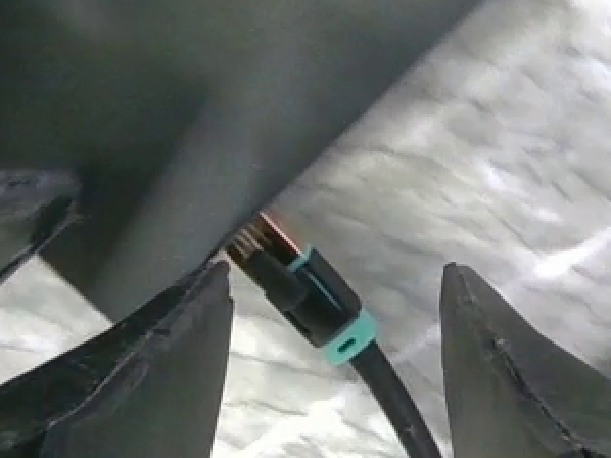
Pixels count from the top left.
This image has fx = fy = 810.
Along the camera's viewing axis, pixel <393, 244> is 16.9 cm out.
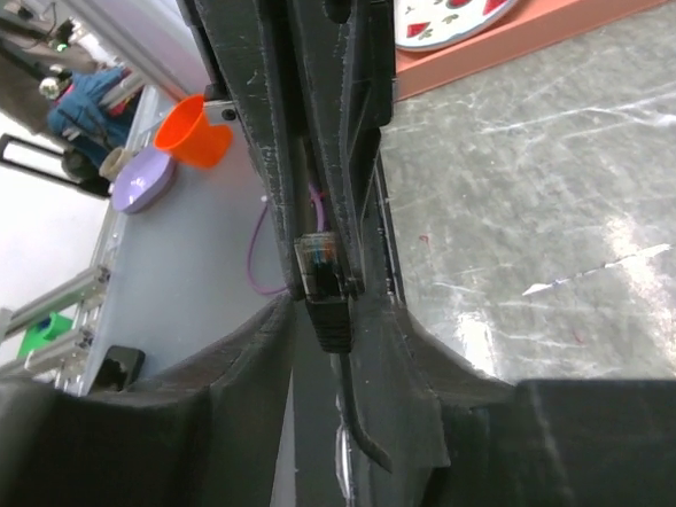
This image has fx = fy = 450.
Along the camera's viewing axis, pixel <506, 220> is 41.0 cm out.
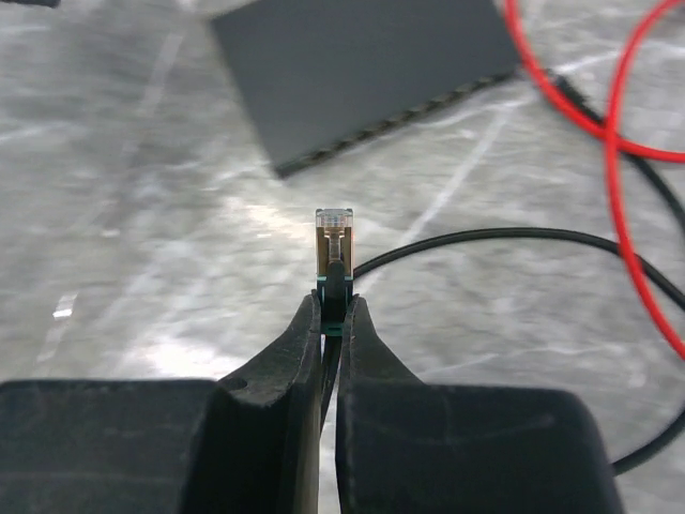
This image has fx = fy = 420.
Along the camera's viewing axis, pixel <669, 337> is 24.4 cm out.
